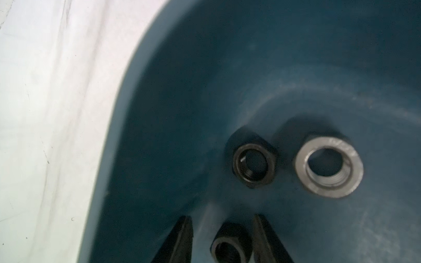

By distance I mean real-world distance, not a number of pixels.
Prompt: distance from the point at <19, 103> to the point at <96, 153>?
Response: Measured in 3D, the distance from the point at <19, 103> to the point at <96, 153> is 14.1 cm.

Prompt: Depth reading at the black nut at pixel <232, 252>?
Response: From the lens, the black nut at pixel <232, 252> is about 9.8 cm away.

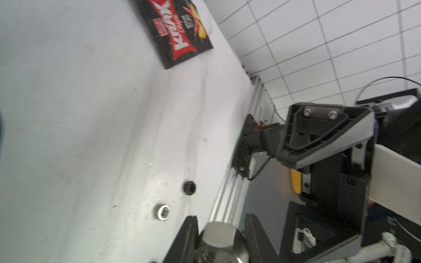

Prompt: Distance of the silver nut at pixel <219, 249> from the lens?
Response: The silver nut at pixel <219, 249> appears at a camera distance of 6.8 cm.

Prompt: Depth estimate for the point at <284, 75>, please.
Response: The scene depth at the point at <284, 75> is 65.6 cm.

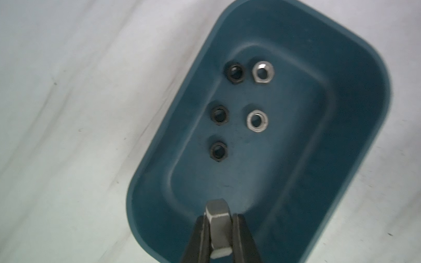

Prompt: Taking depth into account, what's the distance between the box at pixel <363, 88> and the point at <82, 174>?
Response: The box at pixel <363, 88> and the point at <82, 174> sit about 32.8 cm from each other.

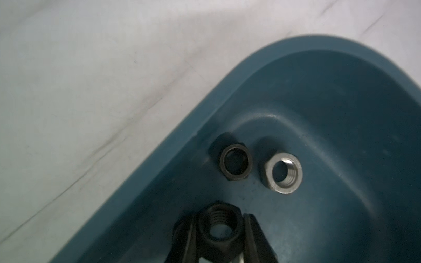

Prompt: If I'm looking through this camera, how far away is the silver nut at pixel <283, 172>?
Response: The camera sees the silver nut at pixel <283, 172> at a depth of 11.4 cm.

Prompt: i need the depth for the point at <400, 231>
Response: The photo places the point at <400, 231> at a depth of 11.0 cm.

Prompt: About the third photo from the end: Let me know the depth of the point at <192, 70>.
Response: Measured from the camera, the point at <192, 70> is 42.4 cm away.

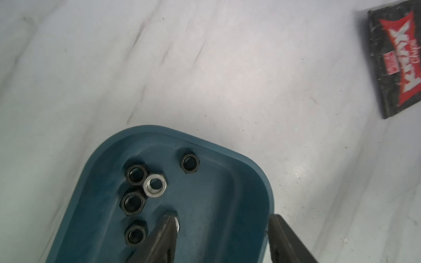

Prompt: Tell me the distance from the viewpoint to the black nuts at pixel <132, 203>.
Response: As far as I can tell, the black nuts at pixel <132, 203> are 19.0 cm from the camera.

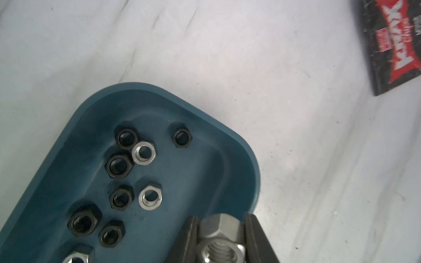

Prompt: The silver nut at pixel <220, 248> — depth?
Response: In this image, the depth of the silver nut at pixel <220, 248> is roughly 8.7 cm.

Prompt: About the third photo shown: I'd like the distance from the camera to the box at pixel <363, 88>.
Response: The depth of the box at pixel <363, 88> is 15.5 cm.

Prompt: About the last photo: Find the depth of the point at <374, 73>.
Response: The point at <374, 73> appears at a camera distance of 26.1 cm.

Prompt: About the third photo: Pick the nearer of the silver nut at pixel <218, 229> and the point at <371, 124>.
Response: Depth-wise, of the silver nut at pixel <218, 229> and the point at <371, 124>, the nearer is the silver nut at pixel <218, 229>.

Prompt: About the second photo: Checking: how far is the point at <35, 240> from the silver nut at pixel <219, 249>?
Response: As the crow flies, the point at <35, 240> to the silver nut at pixel <219, 249> is 25.6 cm.

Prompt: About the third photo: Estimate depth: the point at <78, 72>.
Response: The point at <78, 72> appears at a camera distance of 22.5 cm.

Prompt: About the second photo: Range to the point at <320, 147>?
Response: From where the picture was taken, the point at <320, 147> is about 13.0 cm away.

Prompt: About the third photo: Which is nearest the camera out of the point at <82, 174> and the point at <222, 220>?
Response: For the point at <82, 174> versus the point at <222, 220>, closer to the camera is the point at <222, 220>.

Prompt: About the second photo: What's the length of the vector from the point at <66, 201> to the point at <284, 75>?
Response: As the crow flies, the point at <66, 201> to the point at <284, 75> is 69.3 cm.

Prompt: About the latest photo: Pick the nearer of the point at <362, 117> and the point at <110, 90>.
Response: In the comparison between the point at <362, 117> and the point at <110, 90>, the closer to the camera is the point at <110, 90>.

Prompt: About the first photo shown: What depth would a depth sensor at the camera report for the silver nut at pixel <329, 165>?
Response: The silver nut at pixel <329, 165> lies at roughly 7.6 cm from the camera.

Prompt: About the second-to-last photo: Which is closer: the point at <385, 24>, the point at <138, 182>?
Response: Depth-wise, of the point at <385, 24> and the point at <138, 182>, the nearer is the point at <138, 182>.

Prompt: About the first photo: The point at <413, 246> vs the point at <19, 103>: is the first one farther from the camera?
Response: no

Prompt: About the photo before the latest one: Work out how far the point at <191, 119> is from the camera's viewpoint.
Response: The point at <191, 119> lies at roughly 20.7 cm from the camera.

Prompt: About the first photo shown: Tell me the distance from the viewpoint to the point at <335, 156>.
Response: The camera's distance to the point at <335, 156> comes out to 7.4 cm.

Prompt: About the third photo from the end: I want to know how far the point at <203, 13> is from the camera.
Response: From the lens, the point at <203, 13> is about 12.0 cm away.

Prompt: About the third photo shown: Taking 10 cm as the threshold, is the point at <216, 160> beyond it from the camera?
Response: yes

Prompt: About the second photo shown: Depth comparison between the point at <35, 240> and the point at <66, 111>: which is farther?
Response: Between the point at <35, 240> and the point at <66, 111>, the more distant from the lens is the point at <66, 111>.

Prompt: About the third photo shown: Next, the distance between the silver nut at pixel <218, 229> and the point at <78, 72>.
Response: The distance separating the silver nut at pixel <218, 229> and the point at <78, 72> is roughly 25.0 cm.

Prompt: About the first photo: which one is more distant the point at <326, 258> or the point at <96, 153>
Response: Between the point at <326, 258> and the point at <96, 153>, the one lying at greater depth is the point at <96, 153>.

